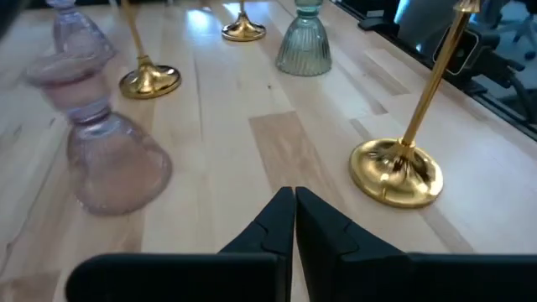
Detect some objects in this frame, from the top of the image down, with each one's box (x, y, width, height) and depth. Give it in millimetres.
gold candlestick holder: [349, 0, 131, 208], 200 mm
gold candlestick holder: [119, 0, 62, 99], 302 mm
gold candlestick holder: [222, 0, 44, 42], 415 mm
pink glass candle holder: [46, 0, 71, 60], 342 mm
pink glass candle holder: [26, 53, 146, 162], 190 mm

